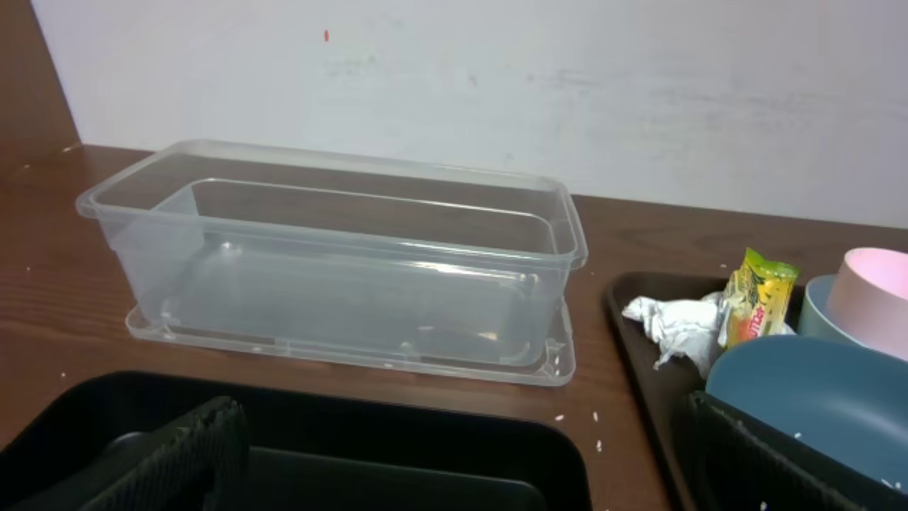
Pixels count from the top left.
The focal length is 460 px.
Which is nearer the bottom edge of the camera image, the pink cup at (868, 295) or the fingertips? the fingertips
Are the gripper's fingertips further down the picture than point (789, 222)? yes
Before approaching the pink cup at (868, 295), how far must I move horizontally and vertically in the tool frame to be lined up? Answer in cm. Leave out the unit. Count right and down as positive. (27.6, 8.5)
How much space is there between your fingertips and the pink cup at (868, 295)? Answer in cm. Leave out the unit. 34.7
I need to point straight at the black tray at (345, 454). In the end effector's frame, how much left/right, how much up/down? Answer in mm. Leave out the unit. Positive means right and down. (-63, 143)
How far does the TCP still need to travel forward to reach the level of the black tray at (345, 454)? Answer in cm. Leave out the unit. 11.3
